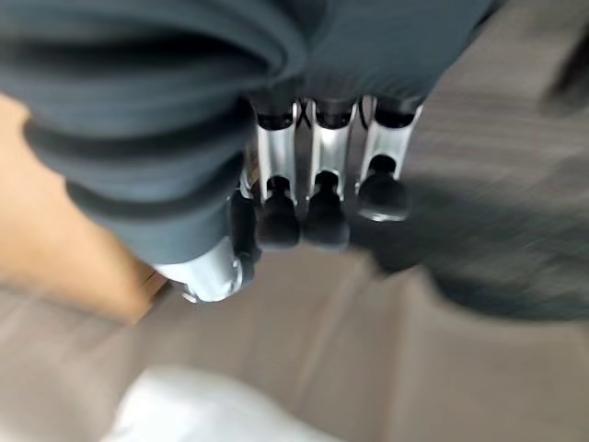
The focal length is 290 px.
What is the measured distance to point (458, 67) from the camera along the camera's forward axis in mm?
343

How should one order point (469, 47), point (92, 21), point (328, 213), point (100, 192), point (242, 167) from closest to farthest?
1. point (92, 21)
2. point (100, 192)
3. point (242, 167)
4. point (328, 213)
5. point (469, 47)

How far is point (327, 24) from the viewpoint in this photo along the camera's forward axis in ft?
0.210

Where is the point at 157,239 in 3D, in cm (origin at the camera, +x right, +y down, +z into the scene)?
(-3.2, 0.1, 7.4)

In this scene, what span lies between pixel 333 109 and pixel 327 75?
0.116 feet

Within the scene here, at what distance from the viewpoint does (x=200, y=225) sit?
3.06 inches

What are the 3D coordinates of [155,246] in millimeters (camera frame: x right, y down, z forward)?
(-33, 3, 77)

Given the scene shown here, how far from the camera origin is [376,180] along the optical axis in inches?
5.35

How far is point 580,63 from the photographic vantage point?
11.88 inches

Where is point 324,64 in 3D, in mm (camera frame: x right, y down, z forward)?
(11, -45, 78)

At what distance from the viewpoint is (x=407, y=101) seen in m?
0.109

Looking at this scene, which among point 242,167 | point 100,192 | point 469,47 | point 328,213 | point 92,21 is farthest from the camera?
point 469,47

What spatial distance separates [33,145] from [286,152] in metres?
0.097

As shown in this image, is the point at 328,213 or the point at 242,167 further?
the point at 328,213

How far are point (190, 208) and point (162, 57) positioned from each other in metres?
0.032

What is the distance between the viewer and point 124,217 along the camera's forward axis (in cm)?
6.6

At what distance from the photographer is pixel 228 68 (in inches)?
2.23

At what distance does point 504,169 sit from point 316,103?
0.410 metres

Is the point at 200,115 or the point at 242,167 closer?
the point at 200,115

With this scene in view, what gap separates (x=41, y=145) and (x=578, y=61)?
18.47 inches

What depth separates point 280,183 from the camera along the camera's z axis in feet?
0.474

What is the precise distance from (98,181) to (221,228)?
3.5 centimetres

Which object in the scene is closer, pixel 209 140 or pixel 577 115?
pixel 209 140
